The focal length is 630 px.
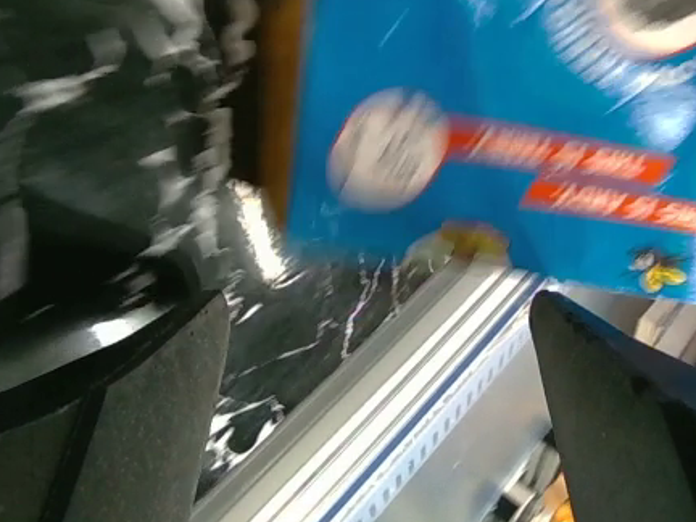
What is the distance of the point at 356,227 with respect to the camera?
13.3 centimetres

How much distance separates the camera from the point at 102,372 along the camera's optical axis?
0.323ft

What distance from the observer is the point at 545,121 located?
0.402 ft

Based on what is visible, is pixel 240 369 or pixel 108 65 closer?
pixel 108 65

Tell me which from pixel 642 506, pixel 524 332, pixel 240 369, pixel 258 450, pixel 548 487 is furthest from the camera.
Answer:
pixel 548 487

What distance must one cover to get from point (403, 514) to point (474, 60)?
36.0 cm

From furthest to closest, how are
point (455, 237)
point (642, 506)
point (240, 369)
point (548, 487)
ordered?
point (548, 487) → point (240, 369) → point (455, 237) → point (642, 506)

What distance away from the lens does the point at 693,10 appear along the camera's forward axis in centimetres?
11.2

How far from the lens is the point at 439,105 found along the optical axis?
11.9cm

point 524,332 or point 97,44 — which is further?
point 524,332

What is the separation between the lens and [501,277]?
0.329m

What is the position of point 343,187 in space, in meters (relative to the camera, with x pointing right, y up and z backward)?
(-0.001, 0.015, -0.128)

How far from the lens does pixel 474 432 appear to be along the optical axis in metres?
0.451

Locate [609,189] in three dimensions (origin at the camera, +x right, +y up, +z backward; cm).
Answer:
(5.7, 1.6, -13.2)

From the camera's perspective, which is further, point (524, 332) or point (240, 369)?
point (524, 332)

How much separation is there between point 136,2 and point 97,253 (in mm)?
49

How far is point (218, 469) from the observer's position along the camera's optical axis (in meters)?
0.207

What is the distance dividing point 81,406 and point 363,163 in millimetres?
67

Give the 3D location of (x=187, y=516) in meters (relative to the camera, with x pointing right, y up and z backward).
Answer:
(-0.031, -0.049, -0.125)

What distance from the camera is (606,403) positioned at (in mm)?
101

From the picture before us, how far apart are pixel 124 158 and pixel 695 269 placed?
0.427 feet

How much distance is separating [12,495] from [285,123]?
0.264 ft

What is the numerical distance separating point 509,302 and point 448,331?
0.068 m
